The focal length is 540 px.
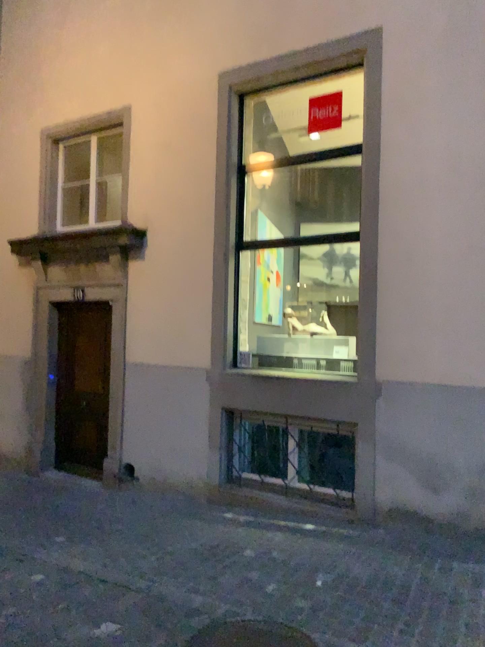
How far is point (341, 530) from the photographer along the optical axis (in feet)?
14.4

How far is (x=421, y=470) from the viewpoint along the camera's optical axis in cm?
451

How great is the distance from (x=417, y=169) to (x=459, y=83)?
74 cm

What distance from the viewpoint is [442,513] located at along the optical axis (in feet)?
14.5

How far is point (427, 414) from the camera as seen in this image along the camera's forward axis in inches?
177

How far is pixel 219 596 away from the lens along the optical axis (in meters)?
3.36

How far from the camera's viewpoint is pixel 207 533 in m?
4.43

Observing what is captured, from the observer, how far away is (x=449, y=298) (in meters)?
4.42

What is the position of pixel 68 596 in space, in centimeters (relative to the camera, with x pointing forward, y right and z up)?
(342, -110, -178)

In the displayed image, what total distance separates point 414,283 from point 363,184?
3.31 feet

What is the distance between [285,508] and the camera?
16.4ft

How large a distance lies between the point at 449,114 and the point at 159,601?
4.26 m

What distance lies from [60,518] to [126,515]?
23.7 inches

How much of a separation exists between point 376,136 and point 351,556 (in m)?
3.47

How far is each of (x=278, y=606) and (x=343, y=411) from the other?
81.1 inches

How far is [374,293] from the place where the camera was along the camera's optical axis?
189 inches

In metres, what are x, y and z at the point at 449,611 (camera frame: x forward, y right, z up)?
(3.08, 1.20, -1.70)

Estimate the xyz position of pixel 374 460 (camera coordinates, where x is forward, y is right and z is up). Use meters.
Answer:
(4.75, 1.17, -1.27)
